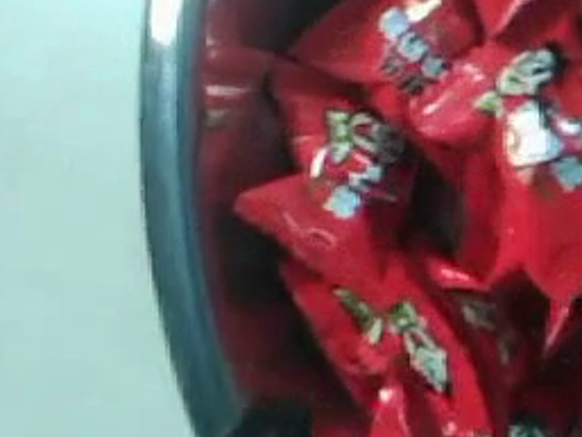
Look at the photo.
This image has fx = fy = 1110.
<question>Range to the spot at (x=66, y=164)? I need it in centimeters. Number only.</question>
<answer>21.9</answer>
<question>Range to the spot at (x=558, y=361)? I need it in centimeters. Number only.</question>
<answer>16.7</answer>
<question>Range to the spot at (x=499, y=372)? I need it in centimeters. Number only.</question>
<answer>15.7</answer>
<question>Range to the spot at (x=98, y=91)? I need it in centimeters. Number only.</question>
<answer>21.5</answer>
<question>Range to the spot at (x=198, y=121)? I need it in centimeters. Number only.</question>
<answer>17.0</answer>
<question>Range to the spot at (x=148, y=211)? I need it in centimeters. Number only.</question>
<answer>17.0</answer>
<question>I'm wondering how far the spot at (x=499, y=372) is from the spot at (x=66, y=164). I need it in centimeters. Number only.</question>
<answer>9.9</answer>
<question>What's the as-the-crow-flies distance from the spot at (x=148, y=211) to the spot at (x=198, y=121)? I need it in centimeters. Number only.</question>
<answer>1.5</answer>
